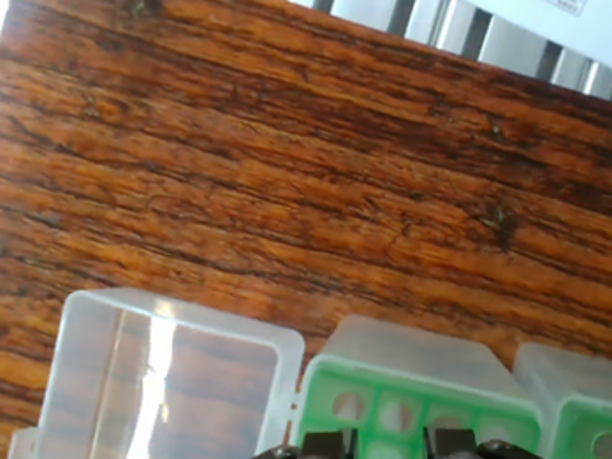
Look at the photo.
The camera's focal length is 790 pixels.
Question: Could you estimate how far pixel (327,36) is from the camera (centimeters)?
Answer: It's about 40.8 cm away.

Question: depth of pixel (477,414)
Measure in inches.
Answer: 11.0 in from the camera.

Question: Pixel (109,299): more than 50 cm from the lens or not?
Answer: no

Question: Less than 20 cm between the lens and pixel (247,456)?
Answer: no

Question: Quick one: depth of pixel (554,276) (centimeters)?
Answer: Somewhere near 40.1 cm.

